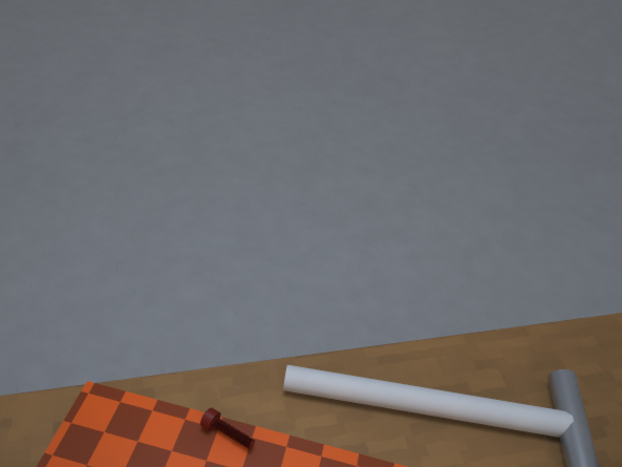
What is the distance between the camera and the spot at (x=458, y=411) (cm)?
53.6 centimetres
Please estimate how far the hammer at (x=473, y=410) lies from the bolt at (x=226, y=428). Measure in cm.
22.9 centimetres
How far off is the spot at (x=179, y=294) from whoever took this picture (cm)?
157.6 centimetres
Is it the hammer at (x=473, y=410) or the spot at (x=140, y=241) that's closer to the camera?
the hammer at (x=473, y=410)
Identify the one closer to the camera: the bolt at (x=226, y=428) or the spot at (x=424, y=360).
the bolt at (x=226, y=428)
